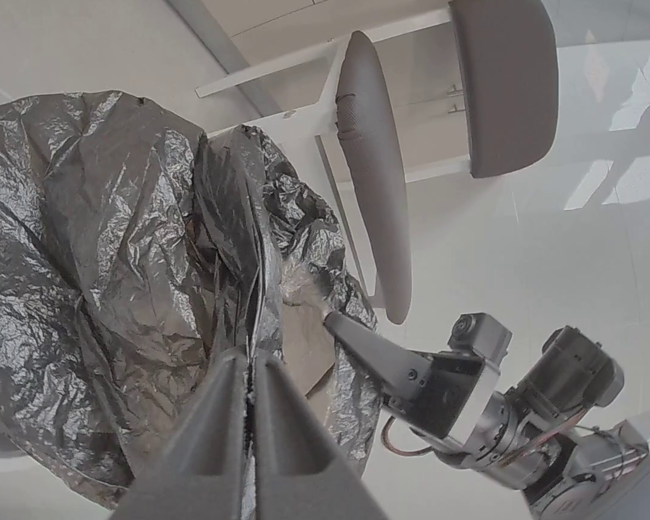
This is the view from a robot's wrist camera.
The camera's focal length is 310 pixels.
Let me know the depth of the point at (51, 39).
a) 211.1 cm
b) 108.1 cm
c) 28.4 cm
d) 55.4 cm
c) 28.4 cm
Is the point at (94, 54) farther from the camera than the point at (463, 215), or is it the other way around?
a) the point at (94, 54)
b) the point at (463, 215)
b) the point at (463, 215)
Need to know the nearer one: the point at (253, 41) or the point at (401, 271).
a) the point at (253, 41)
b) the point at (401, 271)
b) the point at (401, 271)
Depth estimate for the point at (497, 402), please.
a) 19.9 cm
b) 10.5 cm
a) 19.9 cm
